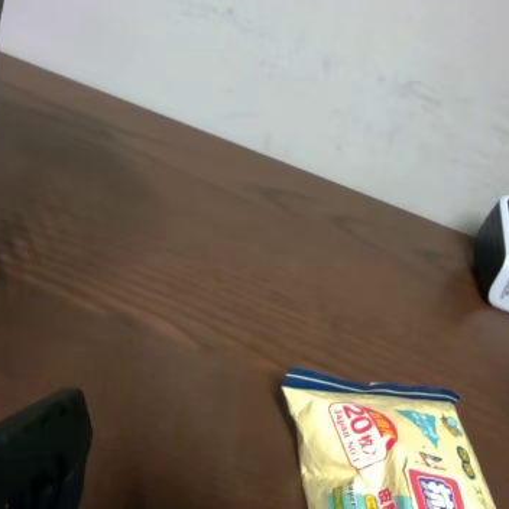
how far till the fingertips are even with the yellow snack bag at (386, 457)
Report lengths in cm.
The yellow snack bag at (386, 457) is 10.7 cm ahead.
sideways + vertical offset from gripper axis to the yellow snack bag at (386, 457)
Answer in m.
To center the yellow snack bag at (386, 457) on the tool axis, the gripper moves 0.043 m right and 0.139 m down.
